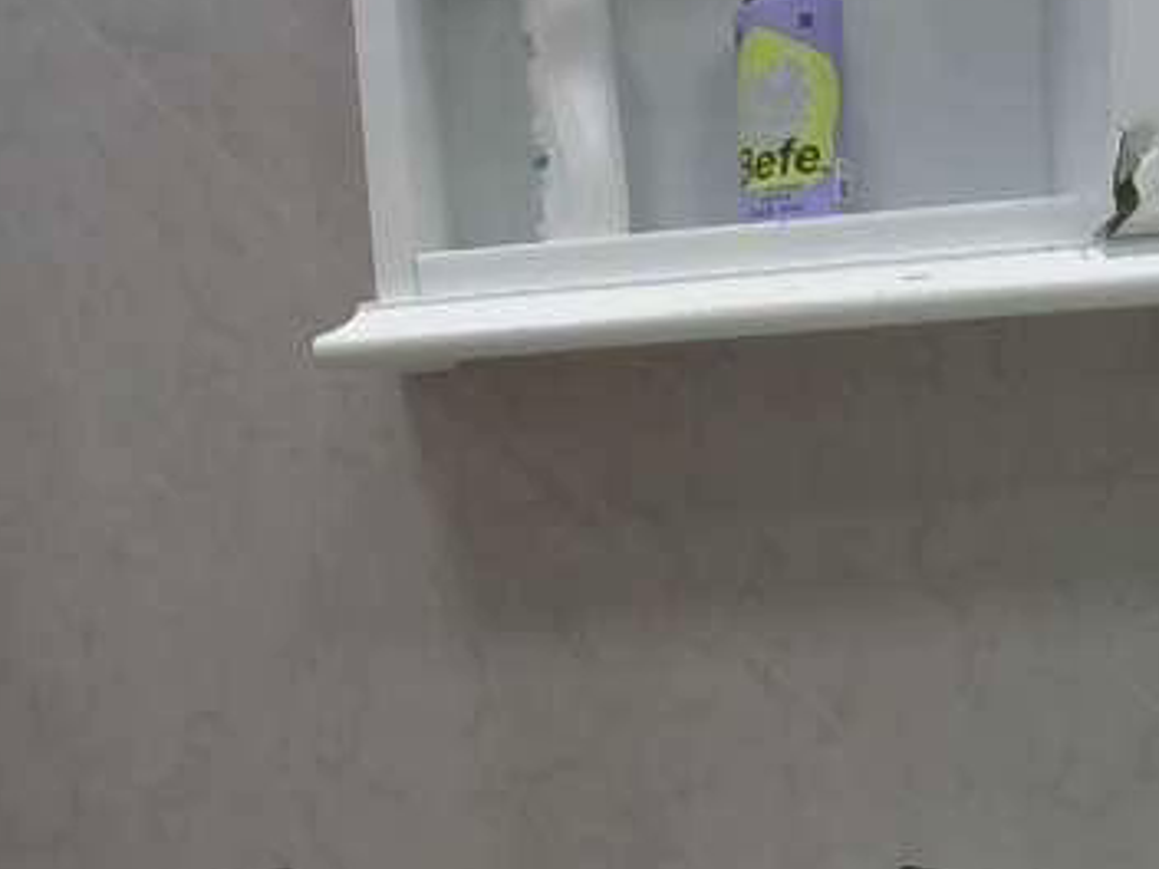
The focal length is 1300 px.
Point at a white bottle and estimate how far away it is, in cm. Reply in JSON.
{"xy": [581, 176], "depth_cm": 53.3}
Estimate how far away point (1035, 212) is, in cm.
47.1
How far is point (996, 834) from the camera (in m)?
0.611
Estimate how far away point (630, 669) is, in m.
0.626
